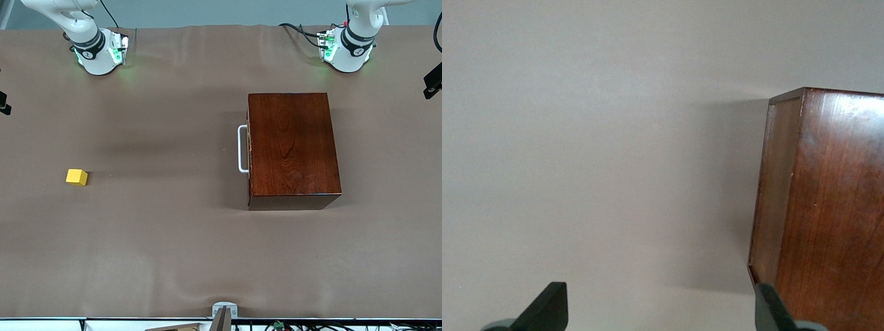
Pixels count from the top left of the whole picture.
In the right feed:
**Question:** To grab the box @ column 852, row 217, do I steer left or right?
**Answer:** Right.

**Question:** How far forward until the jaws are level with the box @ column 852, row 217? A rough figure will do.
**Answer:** About 26cm.

